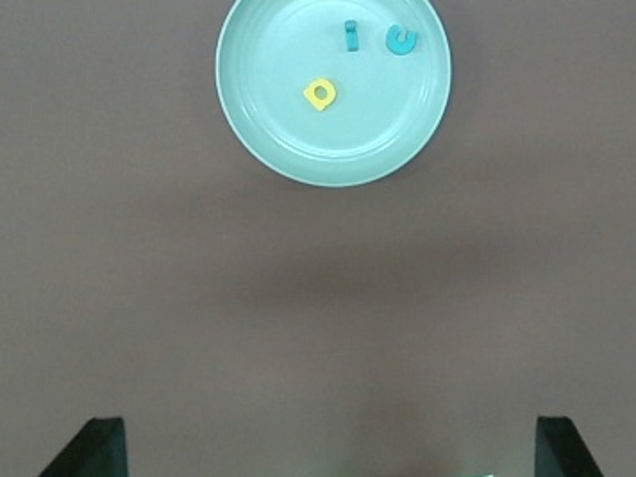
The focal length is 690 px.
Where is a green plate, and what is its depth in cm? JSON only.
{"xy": [286, 54], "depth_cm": 59.8}
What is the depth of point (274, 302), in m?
0.662
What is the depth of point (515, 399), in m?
0.694
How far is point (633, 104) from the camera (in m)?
0.622
